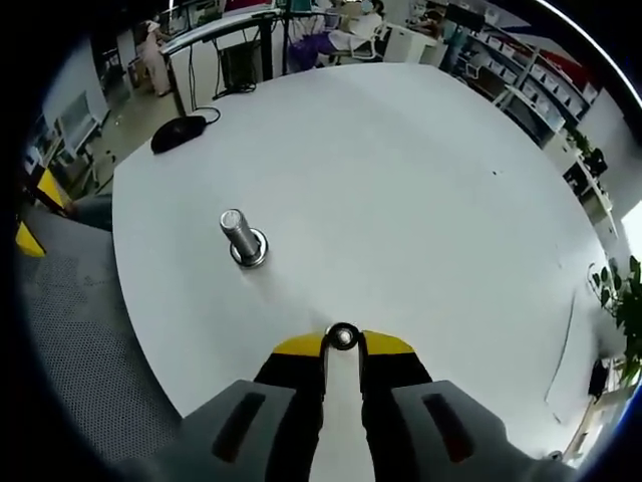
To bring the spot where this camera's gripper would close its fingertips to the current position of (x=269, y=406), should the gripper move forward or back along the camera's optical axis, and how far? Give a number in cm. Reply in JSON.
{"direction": "back", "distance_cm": 8.3}

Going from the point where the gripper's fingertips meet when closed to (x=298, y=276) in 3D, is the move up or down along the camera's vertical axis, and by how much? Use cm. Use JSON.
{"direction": "up", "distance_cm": 2.1}

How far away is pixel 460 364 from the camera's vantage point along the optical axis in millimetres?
166

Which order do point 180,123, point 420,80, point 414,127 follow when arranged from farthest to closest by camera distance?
point 420,80 > point 414,127 > point 180,123

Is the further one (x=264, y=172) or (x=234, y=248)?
(x=264, y=172)

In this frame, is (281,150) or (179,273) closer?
(179,273)

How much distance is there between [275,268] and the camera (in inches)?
7.57

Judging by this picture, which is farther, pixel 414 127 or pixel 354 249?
pixel 414 127

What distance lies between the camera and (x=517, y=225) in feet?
0.862

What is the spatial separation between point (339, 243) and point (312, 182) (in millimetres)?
83

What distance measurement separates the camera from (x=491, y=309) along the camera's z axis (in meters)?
0.195

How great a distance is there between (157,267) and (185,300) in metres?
0.058

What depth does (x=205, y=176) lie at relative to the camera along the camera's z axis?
232 mm

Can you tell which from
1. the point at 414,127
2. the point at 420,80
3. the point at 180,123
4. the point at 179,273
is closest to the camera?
the point at 179,273

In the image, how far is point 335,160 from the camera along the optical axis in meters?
0.262

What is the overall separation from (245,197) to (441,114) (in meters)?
0.448

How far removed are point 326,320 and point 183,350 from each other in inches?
5.79

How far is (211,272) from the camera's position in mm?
182

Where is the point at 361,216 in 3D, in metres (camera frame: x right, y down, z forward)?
(0.028, -0.025, 0.228)

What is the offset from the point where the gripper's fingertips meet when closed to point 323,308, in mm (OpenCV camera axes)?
(-22, 6, 54)

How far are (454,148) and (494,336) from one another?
320 mm

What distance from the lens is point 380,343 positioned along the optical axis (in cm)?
8.7

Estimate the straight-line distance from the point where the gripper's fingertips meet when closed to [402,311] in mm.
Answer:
81

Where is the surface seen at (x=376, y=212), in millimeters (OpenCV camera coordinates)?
(46, -30, 233)

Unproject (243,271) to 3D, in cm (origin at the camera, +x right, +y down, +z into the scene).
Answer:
(-8.8, 3.1, 18.7)

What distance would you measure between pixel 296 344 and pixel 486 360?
22.4 cm

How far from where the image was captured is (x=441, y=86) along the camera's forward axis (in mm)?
500
